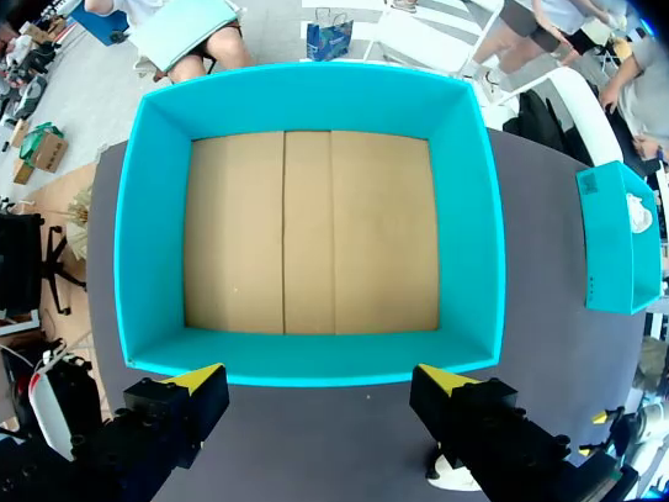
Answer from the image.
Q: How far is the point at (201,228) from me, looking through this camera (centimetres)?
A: approx. 32.6 centimetres
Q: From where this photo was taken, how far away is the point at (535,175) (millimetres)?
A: approx. 372 millimetres
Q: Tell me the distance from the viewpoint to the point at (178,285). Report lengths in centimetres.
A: approx. 30.7 centimetres
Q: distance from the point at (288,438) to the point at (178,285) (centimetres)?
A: approx. 27.9 centimetres
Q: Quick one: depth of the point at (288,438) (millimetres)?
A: approx. 316 millimetres
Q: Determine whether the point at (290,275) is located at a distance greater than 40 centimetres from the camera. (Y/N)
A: N
